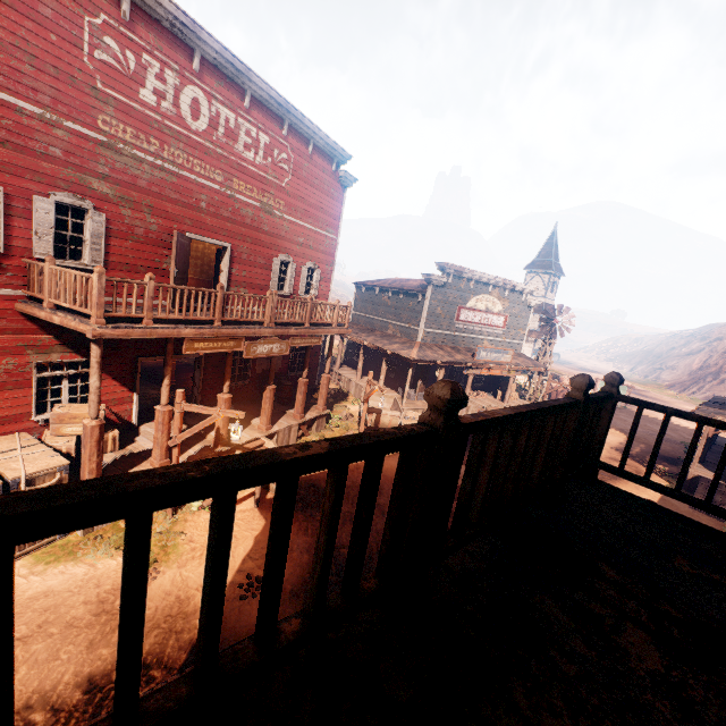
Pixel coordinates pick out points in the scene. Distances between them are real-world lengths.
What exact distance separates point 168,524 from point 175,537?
1.64ft

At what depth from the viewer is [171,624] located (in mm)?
6543

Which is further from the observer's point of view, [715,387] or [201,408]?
[715,387]

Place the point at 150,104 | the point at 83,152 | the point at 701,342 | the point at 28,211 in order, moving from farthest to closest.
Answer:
the point at 701,342 > the point at 150,104 > the point at 83,152 > the point at 28,211

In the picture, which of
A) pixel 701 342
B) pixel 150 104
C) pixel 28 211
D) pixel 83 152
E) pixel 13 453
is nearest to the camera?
pixel 13 453

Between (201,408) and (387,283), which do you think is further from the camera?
(387,283)

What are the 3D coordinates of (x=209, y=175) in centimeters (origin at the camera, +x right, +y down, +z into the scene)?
(-503, -614, 1188)

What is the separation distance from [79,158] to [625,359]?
9027cm

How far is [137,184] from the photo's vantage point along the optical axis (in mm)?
10055

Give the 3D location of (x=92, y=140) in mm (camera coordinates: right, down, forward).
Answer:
(-6655, -5483, 8930)

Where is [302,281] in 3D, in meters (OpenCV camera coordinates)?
(-2.89, -3.86, 17.27)

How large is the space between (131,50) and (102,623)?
12.9m

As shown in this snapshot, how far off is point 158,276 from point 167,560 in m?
7.98

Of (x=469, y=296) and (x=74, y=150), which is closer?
(x=74, y=150)

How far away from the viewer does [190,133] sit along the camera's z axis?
1101 cm

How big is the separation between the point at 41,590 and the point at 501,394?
78.5 feet

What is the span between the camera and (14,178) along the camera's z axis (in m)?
7.89

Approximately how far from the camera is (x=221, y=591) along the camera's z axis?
102 cm

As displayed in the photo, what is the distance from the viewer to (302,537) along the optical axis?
942 cm

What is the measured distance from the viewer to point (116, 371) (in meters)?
10.8

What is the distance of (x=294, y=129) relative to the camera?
1466 centimetres

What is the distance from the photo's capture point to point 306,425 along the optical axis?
15.4m

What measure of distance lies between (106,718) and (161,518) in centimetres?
965
